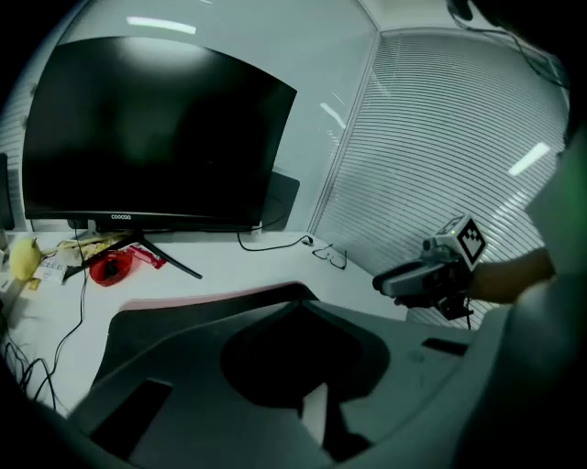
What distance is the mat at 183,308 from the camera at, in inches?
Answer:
7.1 inches
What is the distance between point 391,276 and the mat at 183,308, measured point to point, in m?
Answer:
0.359 metres
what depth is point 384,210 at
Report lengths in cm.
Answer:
54.2 centimetres
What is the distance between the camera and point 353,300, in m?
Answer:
0.354 metres
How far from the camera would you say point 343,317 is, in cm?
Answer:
7.5 centimetres
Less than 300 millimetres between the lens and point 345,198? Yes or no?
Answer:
no
